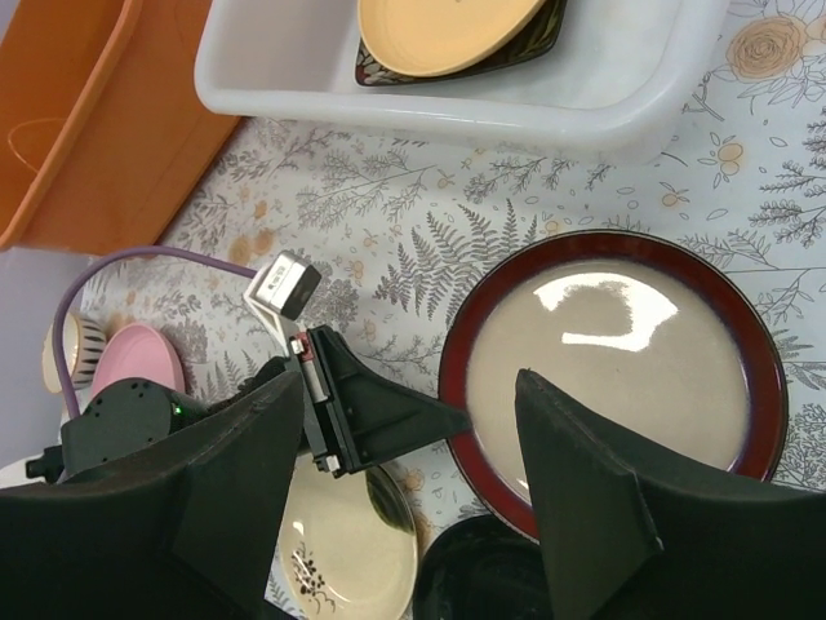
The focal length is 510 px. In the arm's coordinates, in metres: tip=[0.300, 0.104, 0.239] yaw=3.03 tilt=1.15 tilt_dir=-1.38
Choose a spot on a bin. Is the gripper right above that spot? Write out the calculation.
Bin: at (516, 110)
Where the gripper would land: (603, 397)
Gap right in the image ≈ -0.002 m
Gap up in the image ≈ 0.140 m
Image right, in the arm's axes = (cos(yaw), sin(yaw)) = (cos(3.03), sin(3.03)) = (-0.994, 0.111)
Image up, in the arm's axes = (-sin(yaw), cos(yaw)) = (-0.111, -0.994)
Move = gap right × image right + gap up × image up = -0.002 × (-0.994, 0.111) + 0.140 × (-0.111, -0.994) = (-0.014, -0.139) m
Target = tip + move = (0.300, 0.104) + (-0.014, -0.139) = (0.286, -0.035) m
Length of the move = √((-0.014)² + (-0.139)²) = 0.140 m
Lined up (within 0.02 m)? 0.140 ≥ 0.02, so no
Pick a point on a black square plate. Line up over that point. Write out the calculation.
Black square plate: at (549, 32)
Where the gripper would land: (603, 397)
Gap right in the image ≈ -0.011 m
Gap up in the image ≈ 0.250 m
Image right, in the arm's axes = (cos(yaw), sin(yaw)) = (cos(3.03), sin(3.03)) = (-0.994, 0.111)
Image up, in the arm's axes = (-sin(yaw), cos(yaw)) = (-0.111, -0.994)
Move = gap right × image right + gap up × image up = -0.011 × (-0.994, 0.111) + 0.250 × (-0.111, -0.994) = (-0.017, -0.250) m
Target = tip + move = (0.300, 0.104) + (-0.017, -0.250) = (0.283, -0.146) m
Length of the move = √((-0.017)² + (-0.250)²) = 0.251 m
Lined up already (within 0.02 m)? 0.251 ≥ 0.02, so no
